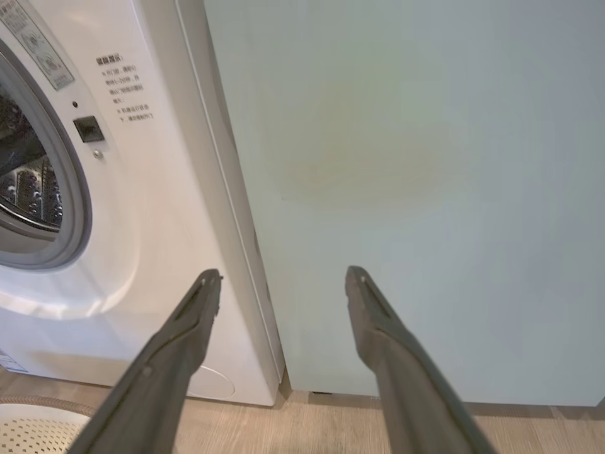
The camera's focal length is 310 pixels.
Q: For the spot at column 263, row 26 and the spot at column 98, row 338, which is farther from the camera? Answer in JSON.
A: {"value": "spot at column 98, row 338"}
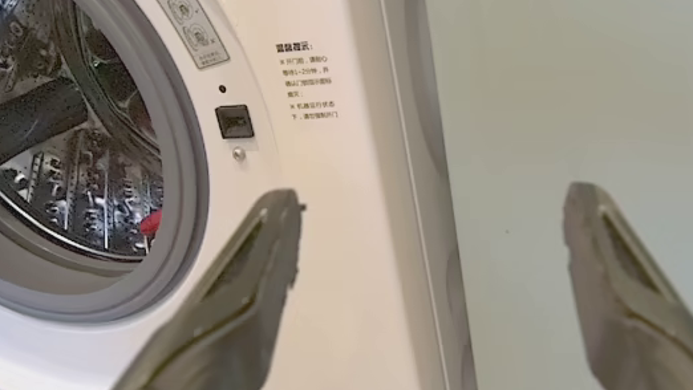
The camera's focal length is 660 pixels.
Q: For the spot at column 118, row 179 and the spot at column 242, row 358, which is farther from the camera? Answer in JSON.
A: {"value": "spot at column 118, row 179"}
